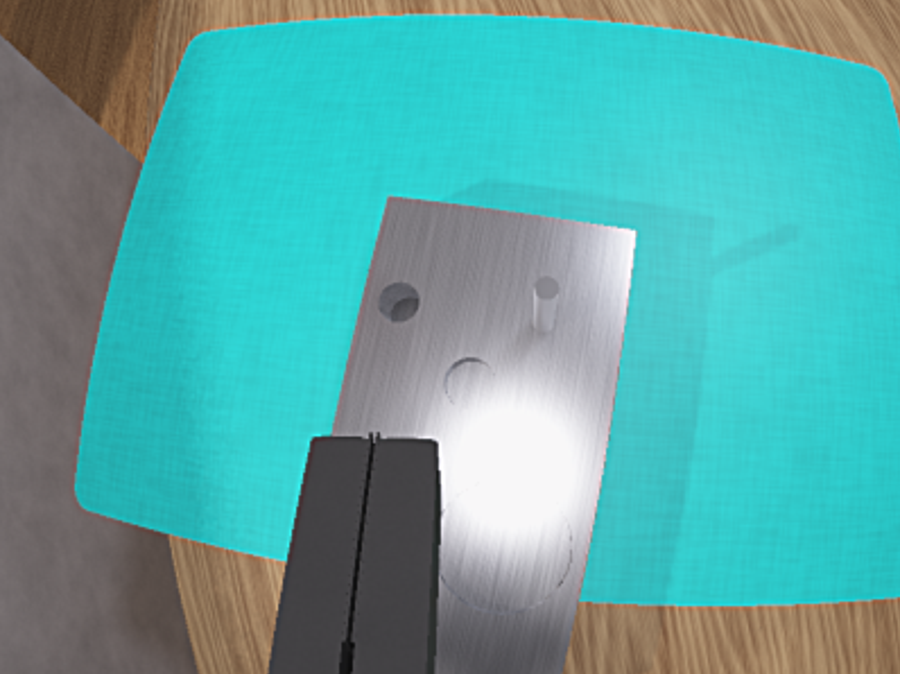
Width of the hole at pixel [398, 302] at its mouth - 0.018 m
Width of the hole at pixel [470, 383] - 0.021 m
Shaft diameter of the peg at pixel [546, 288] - 0.008 m
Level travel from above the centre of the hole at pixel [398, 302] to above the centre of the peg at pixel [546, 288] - 0.060 m
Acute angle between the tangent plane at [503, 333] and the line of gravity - 90°
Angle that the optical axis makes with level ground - 75°
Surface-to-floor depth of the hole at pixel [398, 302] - 0.022 m
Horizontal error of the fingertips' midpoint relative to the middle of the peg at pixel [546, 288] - 0.069 m
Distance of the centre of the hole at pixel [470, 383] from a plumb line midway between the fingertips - 0.035 m
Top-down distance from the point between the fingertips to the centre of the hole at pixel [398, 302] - 0.071 m
